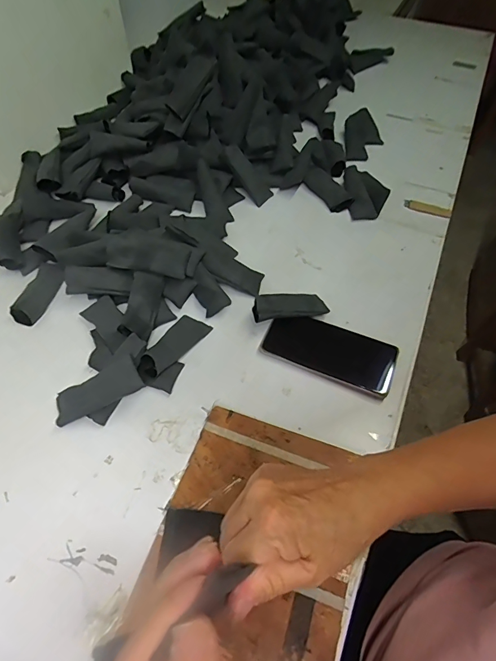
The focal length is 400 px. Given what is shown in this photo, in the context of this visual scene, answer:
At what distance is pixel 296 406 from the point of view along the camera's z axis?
0.462 meters

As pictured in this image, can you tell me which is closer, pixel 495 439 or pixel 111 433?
pixel 495 439

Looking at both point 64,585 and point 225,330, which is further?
point 225,330

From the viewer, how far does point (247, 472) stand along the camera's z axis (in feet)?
1.342

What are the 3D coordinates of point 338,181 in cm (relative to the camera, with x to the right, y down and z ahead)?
(15.9, -26.2, 69.5)

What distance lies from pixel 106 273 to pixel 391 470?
0.416 meters

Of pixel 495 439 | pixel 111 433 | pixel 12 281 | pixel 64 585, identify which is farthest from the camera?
pixel 12 281

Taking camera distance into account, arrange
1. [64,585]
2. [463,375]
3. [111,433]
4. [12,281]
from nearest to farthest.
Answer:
[64,585] < [111,433] < [12,281] < [463,375]

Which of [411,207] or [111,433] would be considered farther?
[411,207]

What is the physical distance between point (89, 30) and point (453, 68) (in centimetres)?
75.5

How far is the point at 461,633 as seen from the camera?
280 mm

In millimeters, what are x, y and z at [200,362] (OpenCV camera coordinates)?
(-59, 40, 495)

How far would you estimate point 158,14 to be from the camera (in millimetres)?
1157

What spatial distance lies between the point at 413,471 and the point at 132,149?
62.1cm

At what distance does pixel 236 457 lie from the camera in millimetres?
416

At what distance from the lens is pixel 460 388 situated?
132.2 cm

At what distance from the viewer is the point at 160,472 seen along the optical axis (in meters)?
0.417

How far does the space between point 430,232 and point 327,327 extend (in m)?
0.271

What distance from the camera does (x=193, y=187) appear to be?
2.140 ft

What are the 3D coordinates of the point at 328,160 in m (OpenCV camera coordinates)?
(0.144, -0.304, 0.709)

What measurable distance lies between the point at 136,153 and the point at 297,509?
0.615 meters

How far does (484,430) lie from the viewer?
0.303 m

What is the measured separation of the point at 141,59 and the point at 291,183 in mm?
577
